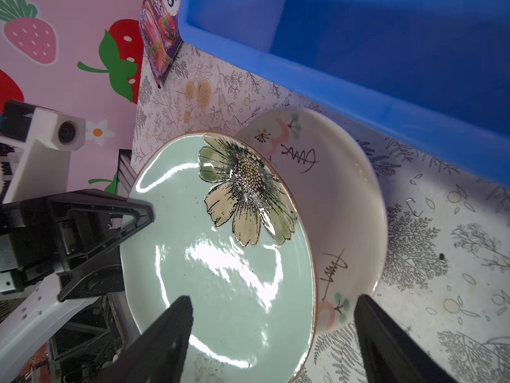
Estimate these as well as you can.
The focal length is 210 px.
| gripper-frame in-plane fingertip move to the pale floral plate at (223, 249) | left: 4.1cm, down: 3.9cm |
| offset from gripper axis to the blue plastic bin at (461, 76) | right: 12.2cm, up: 8.5cm |
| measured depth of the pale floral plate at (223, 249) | 18.2cm |
